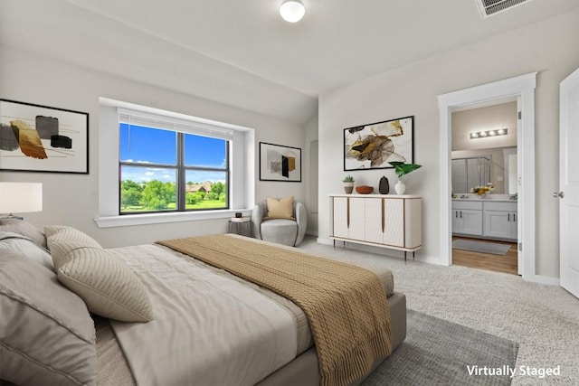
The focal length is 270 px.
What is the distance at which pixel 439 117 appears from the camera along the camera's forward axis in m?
3.59

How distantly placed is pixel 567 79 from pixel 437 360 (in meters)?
2.85

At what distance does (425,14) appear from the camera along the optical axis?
9.09 ft

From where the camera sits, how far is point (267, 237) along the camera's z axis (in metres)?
4.52

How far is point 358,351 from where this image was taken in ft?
4.15

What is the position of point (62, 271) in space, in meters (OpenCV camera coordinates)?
(-0.75, 0.26, 0.91)

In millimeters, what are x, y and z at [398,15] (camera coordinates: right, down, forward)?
(1109, -1803, 2777)

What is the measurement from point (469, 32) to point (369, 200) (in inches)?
90.0

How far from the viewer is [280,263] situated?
5.58 feet

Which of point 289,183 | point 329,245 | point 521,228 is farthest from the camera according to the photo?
point 289,183

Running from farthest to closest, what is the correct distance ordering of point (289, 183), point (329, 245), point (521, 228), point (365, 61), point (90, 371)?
1. point (289, 183)
2. point (329, 245)
3. point (365, 61)
4. point (521, 228)
5. point (90, 371)

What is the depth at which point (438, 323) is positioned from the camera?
6.59ft

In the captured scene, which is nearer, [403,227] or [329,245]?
[403,227]

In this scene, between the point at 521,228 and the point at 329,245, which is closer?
the point at 521,228

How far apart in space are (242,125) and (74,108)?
2.43 meters

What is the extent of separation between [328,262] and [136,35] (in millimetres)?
3225

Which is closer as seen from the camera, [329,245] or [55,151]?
[55,151]

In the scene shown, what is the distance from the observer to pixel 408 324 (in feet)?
6.55

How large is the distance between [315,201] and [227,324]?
16.6 feet

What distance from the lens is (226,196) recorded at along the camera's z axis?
16.9 ft

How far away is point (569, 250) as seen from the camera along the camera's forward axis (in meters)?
2.55

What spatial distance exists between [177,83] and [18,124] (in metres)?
1.85

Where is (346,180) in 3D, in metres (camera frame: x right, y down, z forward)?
(0.93, -0.20, 4.40)
